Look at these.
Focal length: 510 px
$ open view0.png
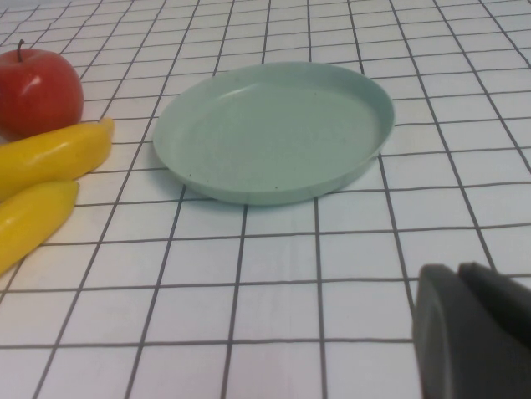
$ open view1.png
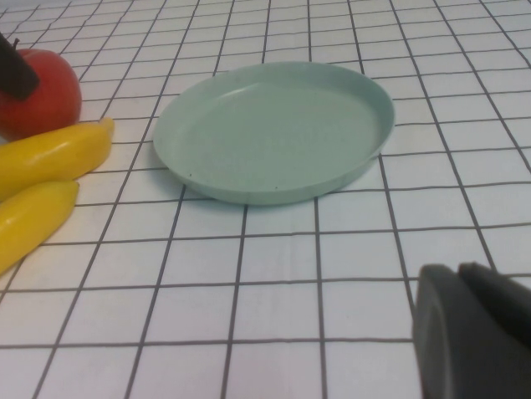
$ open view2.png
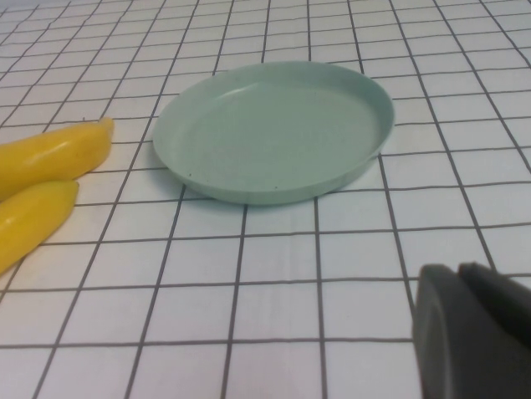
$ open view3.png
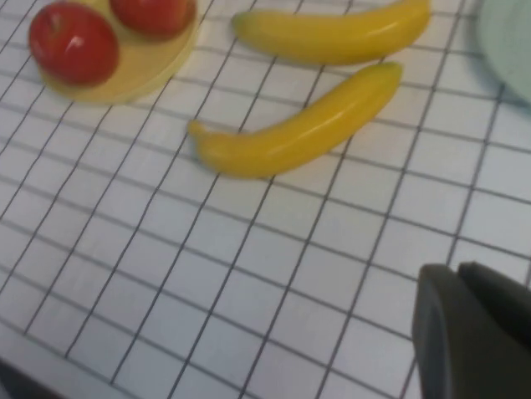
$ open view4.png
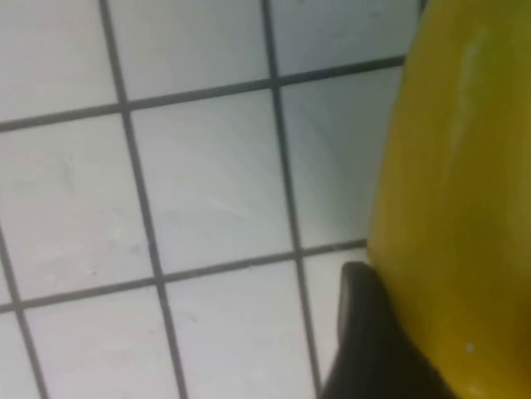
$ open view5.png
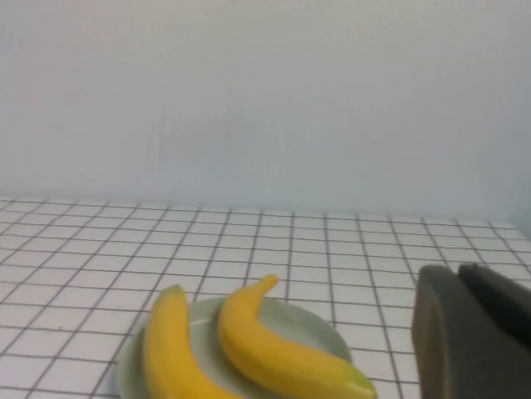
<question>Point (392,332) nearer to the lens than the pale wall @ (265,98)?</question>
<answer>yes</answer>
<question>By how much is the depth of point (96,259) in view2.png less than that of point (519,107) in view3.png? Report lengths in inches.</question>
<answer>2.1 inches</answer>
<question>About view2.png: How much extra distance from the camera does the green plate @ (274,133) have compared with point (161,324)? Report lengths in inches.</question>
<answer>5.4 inches</answer>
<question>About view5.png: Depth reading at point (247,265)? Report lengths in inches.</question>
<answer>25.7 inches</answer>
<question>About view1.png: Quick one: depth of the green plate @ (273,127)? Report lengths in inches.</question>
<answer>17.0 inches</answer>
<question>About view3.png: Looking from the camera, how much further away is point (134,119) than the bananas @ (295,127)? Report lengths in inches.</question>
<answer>4.0 inches</answer>
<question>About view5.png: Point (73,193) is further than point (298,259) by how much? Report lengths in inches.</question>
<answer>7.2 inches</answer>
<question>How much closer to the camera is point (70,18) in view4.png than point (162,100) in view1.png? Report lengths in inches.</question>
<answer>13.9 inches</answer>
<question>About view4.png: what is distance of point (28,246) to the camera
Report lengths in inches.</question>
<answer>6.4 inches</answer>
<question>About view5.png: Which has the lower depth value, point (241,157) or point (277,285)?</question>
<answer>point (277,285)</answer>
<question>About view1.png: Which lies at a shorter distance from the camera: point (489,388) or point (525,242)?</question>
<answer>point (489,388)</answer>
